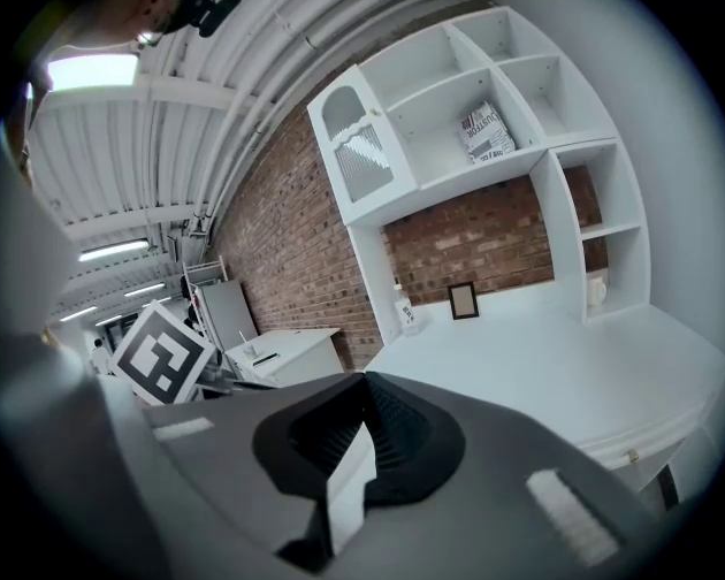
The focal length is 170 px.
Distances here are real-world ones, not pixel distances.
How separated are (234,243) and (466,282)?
2529 millimetres

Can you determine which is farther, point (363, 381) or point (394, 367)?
point (394, 367)

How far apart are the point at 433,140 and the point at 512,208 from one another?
420mm

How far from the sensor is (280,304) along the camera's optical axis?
5.230 feet

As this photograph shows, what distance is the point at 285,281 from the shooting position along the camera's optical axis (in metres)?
1.441

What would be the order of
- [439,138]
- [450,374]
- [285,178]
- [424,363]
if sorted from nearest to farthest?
[450,374]
[424,363]
[439,138]
[285,178]

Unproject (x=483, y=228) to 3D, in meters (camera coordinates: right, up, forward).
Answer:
(0.501, 0.255, 0.606)

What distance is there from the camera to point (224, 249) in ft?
7.140

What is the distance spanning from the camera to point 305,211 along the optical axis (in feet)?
3.636

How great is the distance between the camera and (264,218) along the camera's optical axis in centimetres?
141.0

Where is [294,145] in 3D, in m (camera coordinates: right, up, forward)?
(-0.511, 1.069, 1.013)

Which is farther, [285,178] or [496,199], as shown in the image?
[285,178]

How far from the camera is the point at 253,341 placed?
5.072ft

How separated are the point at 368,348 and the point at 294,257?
2.909 feet

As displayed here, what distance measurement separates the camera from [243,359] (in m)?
1.041

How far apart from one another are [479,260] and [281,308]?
1643 millimetres

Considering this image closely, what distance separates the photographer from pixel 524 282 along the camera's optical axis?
56.4 centimetres
